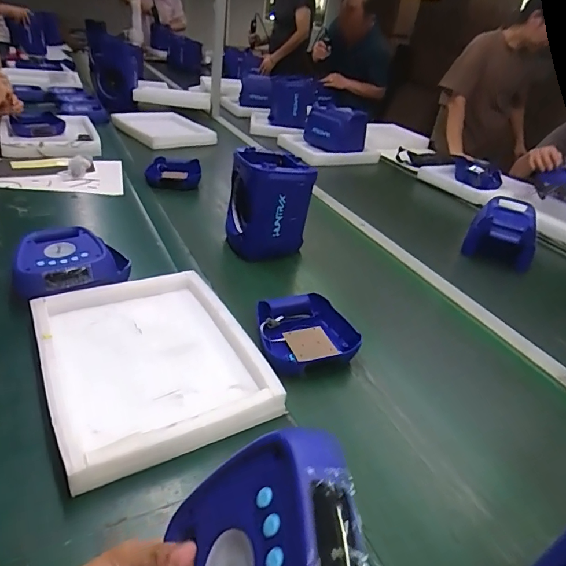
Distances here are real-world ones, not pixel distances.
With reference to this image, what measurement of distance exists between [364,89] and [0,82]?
2.03m

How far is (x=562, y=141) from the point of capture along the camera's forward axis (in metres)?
1.78

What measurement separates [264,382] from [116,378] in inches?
8.36

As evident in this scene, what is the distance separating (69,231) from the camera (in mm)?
833

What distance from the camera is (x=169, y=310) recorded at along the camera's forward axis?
76.4 cm

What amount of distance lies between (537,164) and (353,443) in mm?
1373

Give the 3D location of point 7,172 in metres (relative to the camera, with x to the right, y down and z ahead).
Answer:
(-0.771, -0.310, 1.208)

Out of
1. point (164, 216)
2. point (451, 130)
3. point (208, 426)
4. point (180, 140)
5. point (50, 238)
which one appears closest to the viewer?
point (208, 426)

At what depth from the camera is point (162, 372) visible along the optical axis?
0.64 m

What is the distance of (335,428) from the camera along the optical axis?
25.57 inches

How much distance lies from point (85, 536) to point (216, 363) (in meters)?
0.28

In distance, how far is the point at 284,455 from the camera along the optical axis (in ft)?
0.89

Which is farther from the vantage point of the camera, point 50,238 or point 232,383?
point 50,238

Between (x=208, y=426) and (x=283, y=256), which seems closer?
(x=208, y=426)

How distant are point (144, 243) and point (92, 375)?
0.47 metres

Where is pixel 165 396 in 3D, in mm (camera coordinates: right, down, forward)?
(-164, 158, 604)

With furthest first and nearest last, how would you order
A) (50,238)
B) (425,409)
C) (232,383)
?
(425,409) → (50,238) → (232,383)

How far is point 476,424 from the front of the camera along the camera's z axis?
890 millimetres

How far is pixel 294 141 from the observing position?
1948 mm

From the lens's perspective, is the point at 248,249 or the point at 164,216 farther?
the point at 164,216

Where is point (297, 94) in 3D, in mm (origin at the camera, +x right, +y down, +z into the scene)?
(73, -936, 2147)

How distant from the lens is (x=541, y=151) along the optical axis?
1516 millimetres

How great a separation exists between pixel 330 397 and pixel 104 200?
85.4 cm
